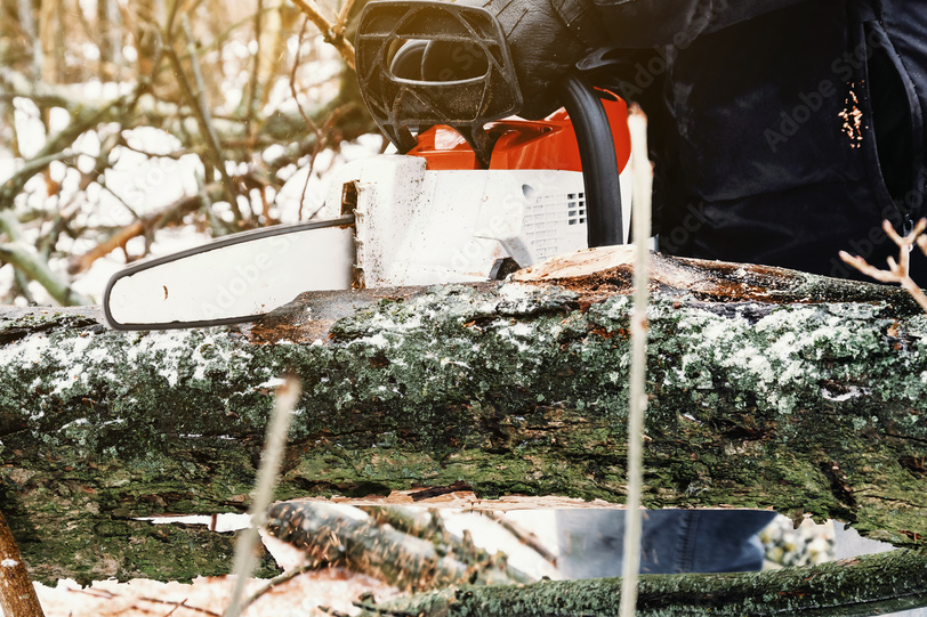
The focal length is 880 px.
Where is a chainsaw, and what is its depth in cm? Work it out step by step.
Position in the image: (418, 188)
Edge pixels: (107, 321), (623, 102)
Size in pixels = sqrt((623 - 107)^2 + (321 - 102)^2) = 561 px
True size: about 45.1 cm
Distance = focal length * true size / size in pixels = 880 * 45.1 / 561 = 70.7 cm
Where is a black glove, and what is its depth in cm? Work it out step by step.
Position in the image: (520, 30)
Edge pixels: (392, 68), (563, 23)
Size in pixels = sqrt((563 - 392)^2 + (68 - 23)^2) = 177 px
True size: about 14.4 cm
Distance = focal length * true size / size in pixels = 880 * 14.4 / 177 = 71.6 cm
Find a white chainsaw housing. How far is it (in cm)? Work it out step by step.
Position in the image: (458, 219)
Edge pixels: (328, 214), (629, 214)
Size in pixels = 629 - 328 = 301 px
True size: about 24.1 cm
Distance = focal length * true size / size in pixels = 880 * 24.1 / 301 = 70.5 cm
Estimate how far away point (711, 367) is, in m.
0.503
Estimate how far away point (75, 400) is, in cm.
55.9
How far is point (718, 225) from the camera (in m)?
0.799
